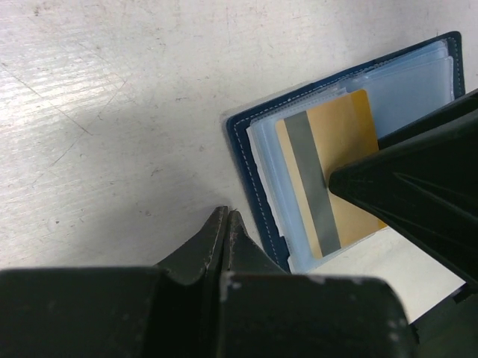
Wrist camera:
Assuming the camera doesn't move, which way should the tan-gold credit card at pixel x=326, y=137 be pushed sideways so it sits in the horizontal centre of the image? Return JSON. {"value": "left"}
If the goal is alignment with the card holder at pixel x=274, y=245, is the correct sideways move for the gripper right or left? Return JSON. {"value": "right"}
Considering only the image's vertical axis, to reach the card holder at pixel x=274, y=245, which way does the tan-gold credit card at pixel x=326, y=137 need to move? Return JSON. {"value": "down"}
